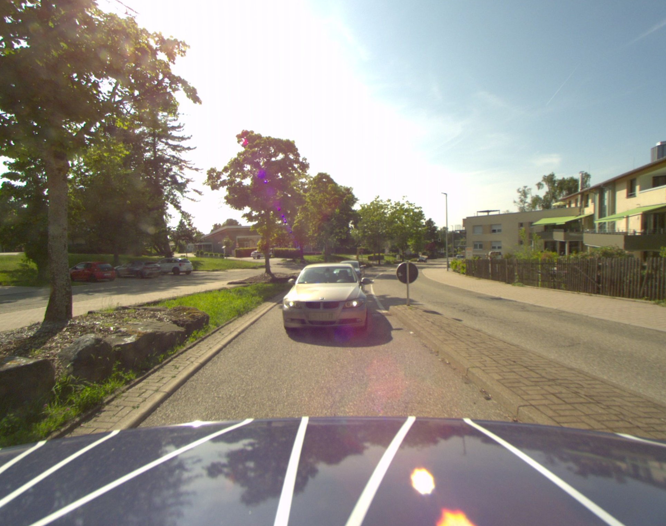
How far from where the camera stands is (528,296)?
40.0ft

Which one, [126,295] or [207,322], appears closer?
[207,322]

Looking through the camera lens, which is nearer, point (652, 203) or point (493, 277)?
point (493, 277)

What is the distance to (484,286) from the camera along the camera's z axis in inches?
644

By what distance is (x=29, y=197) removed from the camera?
19271 mm

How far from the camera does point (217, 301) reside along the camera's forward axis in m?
10.5

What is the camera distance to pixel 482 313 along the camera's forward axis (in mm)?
9184

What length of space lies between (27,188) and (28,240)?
11.5 ft

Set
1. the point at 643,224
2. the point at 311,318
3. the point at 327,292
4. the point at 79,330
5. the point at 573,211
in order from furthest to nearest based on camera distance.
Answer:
the point at 573,211 → the point at 643,224 → the point at 327,292 → the point at 311,318 → the point at 79,330

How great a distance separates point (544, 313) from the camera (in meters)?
9.09

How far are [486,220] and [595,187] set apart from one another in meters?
20.4

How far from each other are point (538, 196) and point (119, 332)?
257 feet

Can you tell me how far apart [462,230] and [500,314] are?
200ft

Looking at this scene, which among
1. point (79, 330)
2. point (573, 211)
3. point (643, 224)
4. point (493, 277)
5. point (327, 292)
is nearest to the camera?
point (79, 330)

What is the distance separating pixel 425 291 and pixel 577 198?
46481 mm

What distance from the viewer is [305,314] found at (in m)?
6.12

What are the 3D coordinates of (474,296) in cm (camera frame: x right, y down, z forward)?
(554, 133, 1314)

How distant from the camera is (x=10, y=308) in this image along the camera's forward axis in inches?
444

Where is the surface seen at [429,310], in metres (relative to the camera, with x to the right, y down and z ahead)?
(2.85, 1.43, 9.84)

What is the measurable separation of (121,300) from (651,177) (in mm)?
39419

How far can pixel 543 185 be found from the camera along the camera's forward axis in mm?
69357

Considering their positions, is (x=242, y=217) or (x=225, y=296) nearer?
(x=225, y=296)

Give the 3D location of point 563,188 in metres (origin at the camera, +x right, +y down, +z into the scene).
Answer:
(43.99, -14.34, 65.26)
